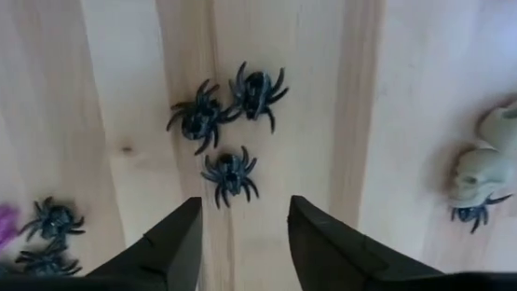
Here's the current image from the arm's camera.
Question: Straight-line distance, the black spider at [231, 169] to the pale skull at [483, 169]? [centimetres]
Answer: Roughly 12.7 centimeters.

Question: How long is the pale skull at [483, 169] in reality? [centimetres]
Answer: About 3.0 centimeters.

